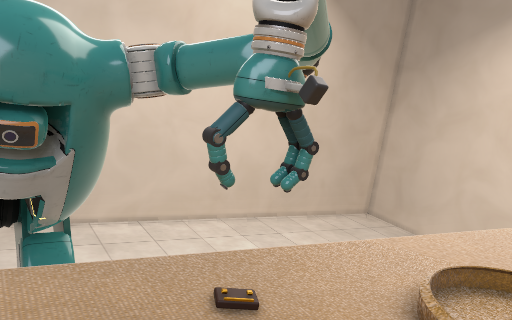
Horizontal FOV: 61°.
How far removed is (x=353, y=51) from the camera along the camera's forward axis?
370.0 centimetres

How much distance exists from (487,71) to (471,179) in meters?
0.833

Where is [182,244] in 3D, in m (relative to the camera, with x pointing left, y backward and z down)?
(0.460, -2.733, 0.529)

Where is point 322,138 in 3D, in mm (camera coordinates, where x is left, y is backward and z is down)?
(-569, -3738, -184)

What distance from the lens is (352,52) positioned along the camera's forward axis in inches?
145.53

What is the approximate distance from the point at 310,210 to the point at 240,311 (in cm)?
338.0

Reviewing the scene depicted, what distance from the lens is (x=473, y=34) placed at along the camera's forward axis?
11.267ft

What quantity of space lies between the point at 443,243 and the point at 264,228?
2411mm

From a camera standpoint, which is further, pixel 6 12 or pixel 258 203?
pixel 258 203

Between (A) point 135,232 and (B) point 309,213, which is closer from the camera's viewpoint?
(A) point 135,232

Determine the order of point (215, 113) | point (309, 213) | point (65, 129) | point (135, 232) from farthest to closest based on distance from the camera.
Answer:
1. point (309, 213)
2. point (215, 113)
3. point (135, 232)
4. point (65, 129)

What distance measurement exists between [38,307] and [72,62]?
0.472 metres

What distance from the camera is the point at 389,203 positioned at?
4.044 meters

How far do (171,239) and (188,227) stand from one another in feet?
0.918

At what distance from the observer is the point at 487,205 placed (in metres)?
3.283

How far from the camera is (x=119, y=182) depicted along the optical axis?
2884mm

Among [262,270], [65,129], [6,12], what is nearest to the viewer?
[262,270]

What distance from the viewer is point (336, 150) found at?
385.6 cm

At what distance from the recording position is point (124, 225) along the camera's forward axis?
2.893m

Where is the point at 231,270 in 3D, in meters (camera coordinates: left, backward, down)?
(0.035, -0.632, 0.160)

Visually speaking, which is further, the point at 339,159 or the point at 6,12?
the point at 339,159

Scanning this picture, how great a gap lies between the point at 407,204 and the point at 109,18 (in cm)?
284.2

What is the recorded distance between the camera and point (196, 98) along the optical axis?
3.038m
